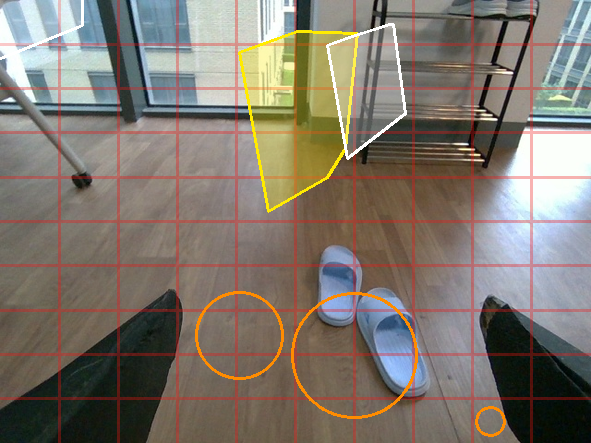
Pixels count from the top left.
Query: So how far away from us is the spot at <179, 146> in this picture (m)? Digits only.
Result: 1.52
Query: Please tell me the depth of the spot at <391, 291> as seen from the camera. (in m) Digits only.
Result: 0.82
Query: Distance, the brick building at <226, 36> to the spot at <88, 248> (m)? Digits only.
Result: 1.31
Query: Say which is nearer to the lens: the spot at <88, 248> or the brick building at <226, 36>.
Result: spot at <88, 248>
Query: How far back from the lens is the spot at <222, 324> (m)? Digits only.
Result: 0.73
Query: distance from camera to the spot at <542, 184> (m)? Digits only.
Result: 1.30
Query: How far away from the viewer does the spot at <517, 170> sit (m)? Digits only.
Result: 1.39
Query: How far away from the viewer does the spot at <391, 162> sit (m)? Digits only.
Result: 1.41
